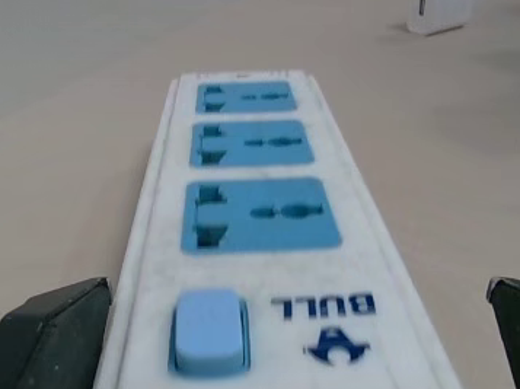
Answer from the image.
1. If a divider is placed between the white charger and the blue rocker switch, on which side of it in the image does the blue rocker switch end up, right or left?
left
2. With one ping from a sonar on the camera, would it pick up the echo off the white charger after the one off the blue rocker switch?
yes
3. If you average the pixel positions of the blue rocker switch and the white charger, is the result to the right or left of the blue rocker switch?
right
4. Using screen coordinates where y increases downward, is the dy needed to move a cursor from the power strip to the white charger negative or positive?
negative
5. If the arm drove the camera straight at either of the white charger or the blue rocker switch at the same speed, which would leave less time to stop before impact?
the blue rocker switch
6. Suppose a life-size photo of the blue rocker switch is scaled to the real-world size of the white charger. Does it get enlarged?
yes
